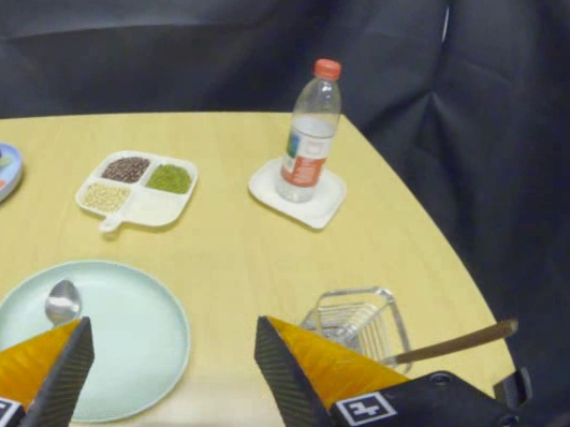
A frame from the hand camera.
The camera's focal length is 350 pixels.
From the camera, how far is point (179, 349)?
Answer: 30.2 centimeters.
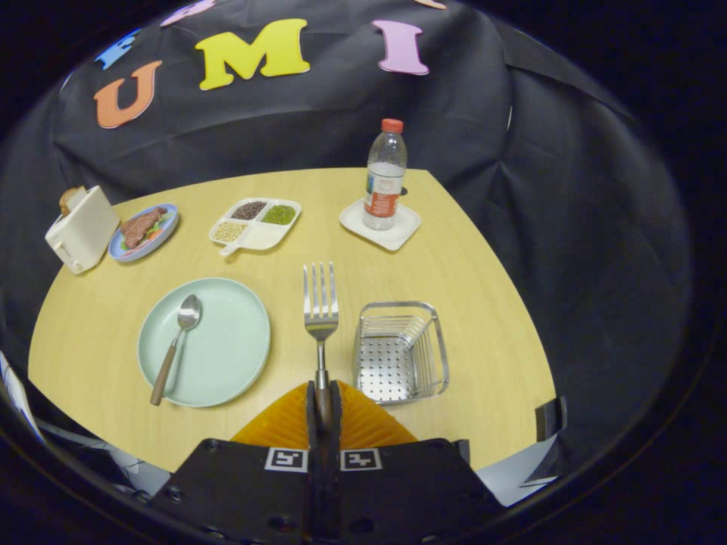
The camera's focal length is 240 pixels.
From the camera, how far is point (384, 374)?
Answer: 26.5 centimeters.
